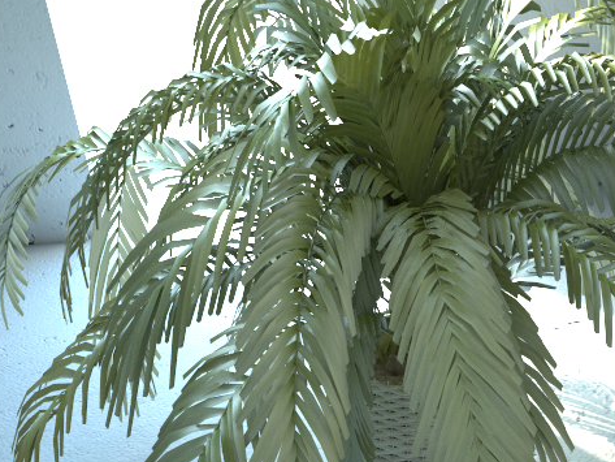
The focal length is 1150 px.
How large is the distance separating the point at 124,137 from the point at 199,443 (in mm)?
399

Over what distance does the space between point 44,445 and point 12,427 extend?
0.11m

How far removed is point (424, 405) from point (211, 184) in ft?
1.16

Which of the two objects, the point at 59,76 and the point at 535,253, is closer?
the point at 535,253

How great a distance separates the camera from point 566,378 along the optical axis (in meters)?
2.10

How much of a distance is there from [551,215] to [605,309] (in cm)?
16

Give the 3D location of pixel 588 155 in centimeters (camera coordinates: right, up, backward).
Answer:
(33, 9, -137)

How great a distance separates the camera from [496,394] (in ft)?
3.86

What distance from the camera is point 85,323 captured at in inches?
100.0

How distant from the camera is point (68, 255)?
4.66 feet

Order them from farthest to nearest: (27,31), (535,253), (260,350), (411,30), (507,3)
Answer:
(27,31), (507,3), (411,30), (535,253), (260,350)

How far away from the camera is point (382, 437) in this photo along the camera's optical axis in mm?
1549

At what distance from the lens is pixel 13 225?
1.78 m

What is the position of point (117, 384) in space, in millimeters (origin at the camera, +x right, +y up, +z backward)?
(-211, -169, -1303)

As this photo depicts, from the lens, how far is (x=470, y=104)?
155 centimetres

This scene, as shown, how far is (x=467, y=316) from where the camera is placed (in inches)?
47.4

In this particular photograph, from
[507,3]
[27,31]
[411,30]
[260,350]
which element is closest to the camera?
[260,350]

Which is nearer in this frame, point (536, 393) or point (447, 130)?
point (536, 393)

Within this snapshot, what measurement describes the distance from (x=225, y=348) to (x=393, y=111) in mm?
373

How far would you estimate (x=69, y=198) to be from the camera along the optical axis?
2957 mm

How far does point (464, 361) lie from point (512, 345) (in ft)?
0.24

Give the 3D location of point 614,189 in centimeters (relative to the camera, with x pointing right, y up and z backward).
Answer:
(36, 5, -135)

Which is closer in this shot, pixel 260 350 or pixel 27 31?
pixel 260 350
